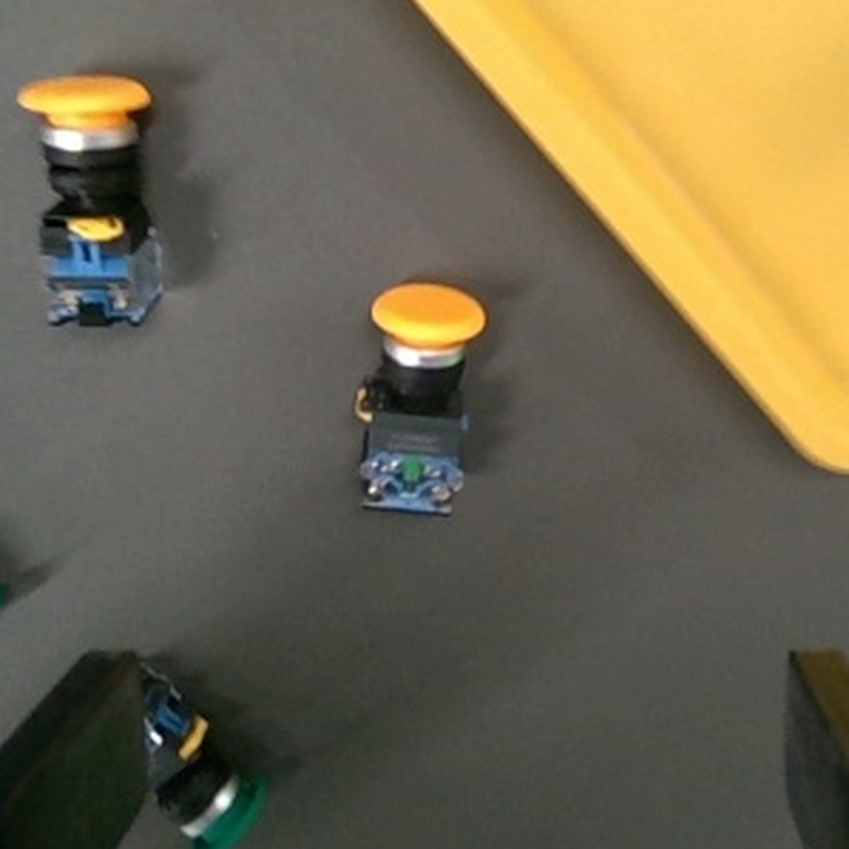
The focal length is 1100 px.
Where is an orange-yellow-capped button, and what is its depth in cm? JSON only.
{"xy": [75, 100], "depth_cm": 34.0}
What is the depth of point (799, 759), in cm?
14.1
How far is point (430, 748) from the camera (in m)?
0.474
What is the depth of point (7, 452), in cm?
41.3
